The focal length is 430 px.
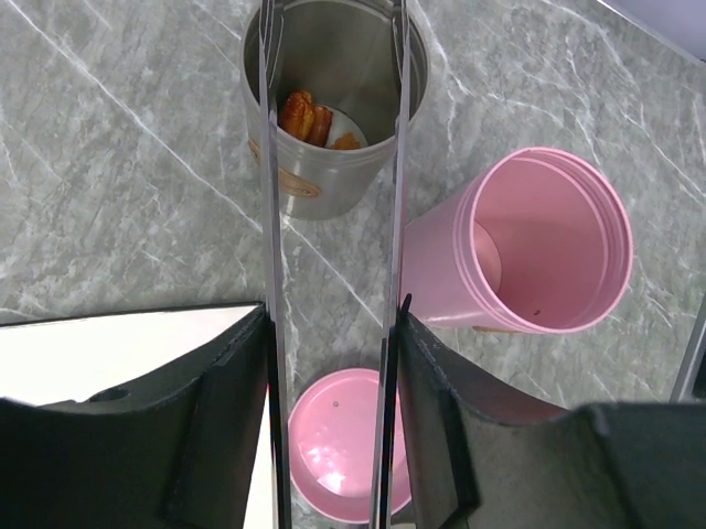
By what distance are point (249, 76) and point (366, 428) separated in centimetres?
27.3

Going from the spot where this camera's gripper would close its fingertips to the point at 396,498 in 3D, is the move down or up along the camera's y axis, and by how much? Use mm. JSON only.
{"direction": "down", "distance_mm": 159}

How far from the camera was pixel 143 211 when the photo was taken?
350mm

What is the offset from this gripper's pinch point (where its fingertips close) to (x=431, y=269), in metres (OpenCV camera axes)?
(0.060, -0.016, 0.141)

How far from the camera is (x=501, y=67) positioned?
429mm

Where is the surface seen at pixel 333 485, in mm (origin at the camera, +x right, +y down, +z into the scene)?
(-14, 173, 340)

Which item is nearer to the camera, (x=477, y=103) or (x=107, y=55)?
(x=107, y=55)

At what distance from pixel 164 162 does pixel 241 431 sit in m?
0.310

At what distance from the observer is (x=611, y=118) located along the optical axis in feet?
1.462

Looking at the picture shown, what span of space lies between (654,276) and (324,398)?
0.352 metres

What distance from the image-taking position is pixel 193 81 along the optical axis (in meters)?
0.370

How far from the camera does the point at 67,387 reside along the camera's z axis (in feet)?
1.023

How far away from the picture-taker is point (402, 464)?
1.119 ft

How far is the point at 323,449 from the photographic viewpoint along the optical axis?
34.7 centimetres

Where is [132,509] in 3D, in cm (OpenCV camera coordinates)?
(-3.1, 3.5, 6.1)

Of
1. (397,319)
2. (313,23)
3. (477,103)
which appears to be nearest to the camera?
(397,319)

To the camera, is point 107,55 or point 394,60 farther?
point 107,55

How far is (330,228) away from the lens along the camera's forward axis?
14.82 inches

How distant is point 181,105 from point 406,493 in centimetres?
36.5

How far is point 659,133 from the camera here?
455mm

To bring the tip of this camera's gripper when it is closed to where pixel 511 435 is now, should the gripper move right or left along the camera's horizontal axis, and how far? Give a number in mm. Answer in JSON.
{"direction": "right", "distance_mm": 22}

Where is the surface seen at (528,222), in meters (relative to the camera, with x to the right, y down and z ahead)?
(0.136, -0.035, 0.330)

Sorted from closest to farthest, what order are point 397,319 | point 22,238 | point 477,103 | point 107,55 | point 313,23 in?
point 397,319 → point 313,23 → point 22,238 → point 107,55 → point 477,103

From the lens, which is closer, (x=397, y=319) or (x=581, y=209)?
(x=397, y=319)

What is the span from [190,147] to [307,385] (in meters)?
0.223

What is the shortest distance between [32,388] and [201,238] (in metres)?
0.161

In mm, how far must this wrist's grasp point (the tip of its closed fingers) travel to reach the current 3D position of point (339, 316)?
221
